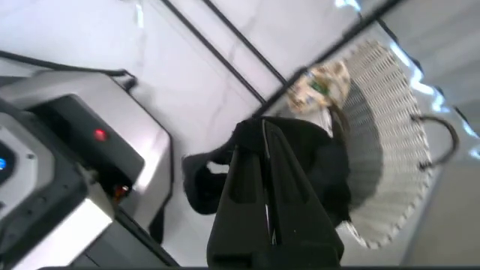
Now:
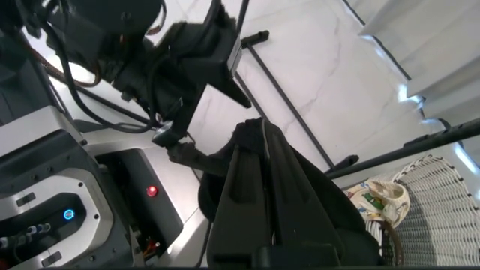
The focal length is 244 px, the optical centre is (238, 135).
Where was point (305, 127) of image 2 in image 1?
[251, 48]
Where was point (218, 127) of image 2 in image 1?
[161, 63]
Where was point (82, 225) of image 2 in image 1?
[15, 168]
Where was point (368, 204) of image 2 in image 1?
[314, 92]
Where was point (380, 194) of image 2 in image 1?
[323, 77]
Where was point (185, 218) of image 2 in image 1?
[145, 154]
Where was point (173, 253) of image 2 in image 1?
[141, 189]
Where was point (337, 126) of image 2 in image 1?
[283, 41]
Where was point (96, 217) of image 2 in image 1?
[30, 157]
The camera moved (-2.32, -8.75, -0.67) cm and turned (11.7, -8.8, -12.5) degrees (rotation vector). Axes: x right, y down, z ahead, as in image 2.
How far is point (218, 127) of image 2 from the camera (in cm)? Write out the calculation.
Match in image 1: (161, 63)
Lens distortion: small
Without the rotation = (161, 63) rotated by (-11.7, 8.8, 12.5) degrees = (214, 106)
Parallax in y = 106 - 127 = -21 px
Pixels from centre = 106 - 135 = -29 px
Depth = (focal length × move down - pixels from centre × move ahead) / parallax = (244 × (-8.75) - (-29) × (-0.67)) / (-21) = (-2135 - 19.43) / (-21) = -2154.43 / (-21) = 102.6 cm
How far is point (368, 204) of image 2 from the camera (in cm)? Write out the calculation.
Match in image 1: (314, 92)
Lens distortion: small
Without the rotation = (314, 92) rotated by (-11.7, 8.8, 12.5) degrees = (359, 163)
Parallax in y = 163 - 204 = -41 px
Pixels from centre = 163 - 135 = 28 px
Depth = (focal length × move down - pixels from centre × move ahead) / parallax = (244 × (-8.75) - 28 × (-0.67)) / (-41) = (-2135 - (-18.76)) / (-41) = -2116.24 / (-41) = 51.6 cm
